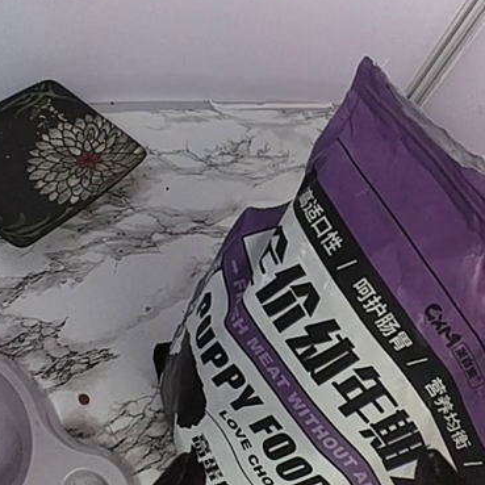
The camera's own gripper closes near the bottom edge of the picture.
lateral correction for the bag at (389, 316): right
